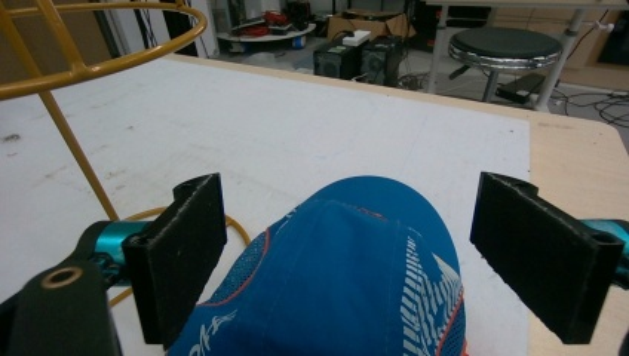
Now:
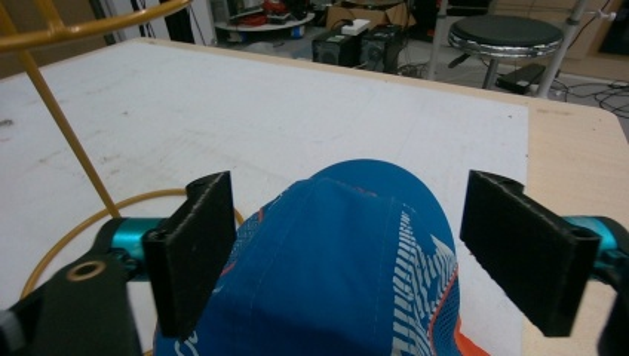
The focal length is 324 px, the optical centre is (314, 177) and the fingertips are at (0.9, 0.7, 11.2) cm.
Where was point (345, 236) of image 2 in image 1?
[353, 263]
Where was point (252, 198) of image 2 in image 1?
[257, 214]
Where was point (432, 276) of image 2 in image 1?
[438, 303]
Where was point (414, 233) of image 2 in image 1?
[420, 260]
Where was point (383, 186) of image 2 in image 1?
[387, 203]
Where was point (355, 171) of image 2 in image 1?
[359, 188]
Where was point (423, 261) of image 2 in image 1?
[429, 289]
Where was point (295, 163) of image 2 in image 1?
[299, 179]
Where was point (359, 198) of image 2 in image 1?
[366, 223]
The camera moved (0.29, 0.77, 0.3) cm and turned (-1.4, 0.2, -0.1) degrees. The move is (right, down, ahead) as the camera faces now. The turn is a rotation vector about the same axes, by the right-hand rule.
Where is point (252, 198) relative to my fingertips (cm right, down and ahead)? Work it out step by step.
Match in image 1: (257, 214)
Lens distortion: small
With the camera's turn undone = (257, 214) rotated by (1.4, -0.2, 0.1) degrees = (256, 206)
Shift in y = 206 - 198 = 8 px, too small to triangulate
Depth by eye ≈ 29.9 cm
Right of the camera = (x - centre x) * depth / focal length = (252 - 314) * 29.9 / 324 = -5.7 cm
Down from the camera = (y - centre y) * depth / focal length = (198 - 177) * 29.9 / 324 = 1.9 cm
Offset = (right, down, depth) - fingertips = (-5.7, 1.9, 29.9) - (0.9, 0.7, 11.2) = (-6.6, 1.2, 18.7) cm
Between the fingers? no
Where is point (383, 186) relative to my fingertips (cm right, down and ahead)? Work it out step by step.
Match in image 1: (387, 203)
Lens distortion: small
With the camera's turn undone = (387, 203) rotated by (1.4, -0.2, 0.1) degrees = (386, 195)
Shift in y = 195 - 186 = 9 px, too small to triangulate
Depth by eye ≈ 26.5 cm
Right of the camera = (x - centre x) * depth / focal length = (383 - 314) * 26.5 / 324 = 5.6 cm
Down from the camera = (y - centre y) * depth / focal length = (186 - 177) * 26.5 / 324 = 0.7 cm
Offset = (right, down, depth) - fingertips = (5.6, 0.7, 26.5) - (0.9, 0.7, 11.2) = (4.7, 0.0, 15.3) cm
Between the fingers? no
